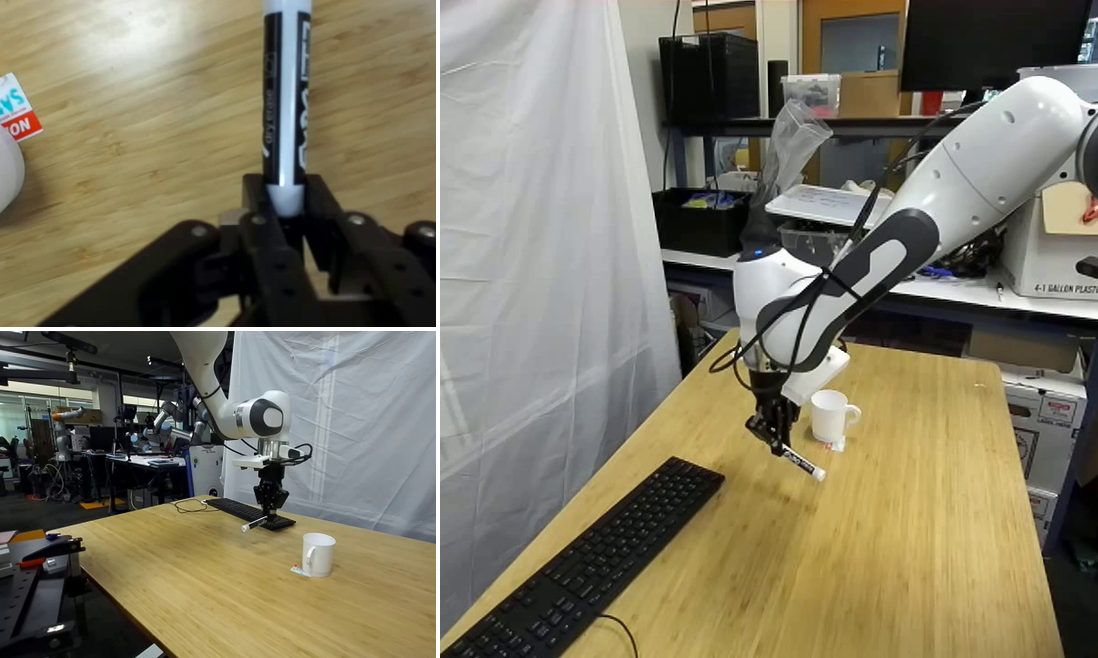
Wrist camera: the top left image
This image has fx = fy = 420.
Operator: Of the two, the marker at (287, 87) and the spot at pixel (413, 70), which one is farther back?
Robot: spot at pixel (413, 70)
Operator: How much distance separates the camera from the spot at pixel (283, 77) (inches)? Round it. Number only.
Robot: 6
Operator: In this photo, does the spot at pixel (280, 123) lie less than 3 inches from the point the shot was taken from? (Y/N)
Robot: N
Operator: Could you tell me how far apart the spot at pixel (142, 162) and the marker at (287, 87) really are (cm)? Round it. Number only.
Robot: 12
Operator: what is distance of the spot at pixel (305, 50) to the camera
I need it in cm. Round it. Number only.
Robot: 15
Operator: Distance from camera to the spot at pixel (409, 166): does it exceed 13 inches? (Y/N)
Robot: N
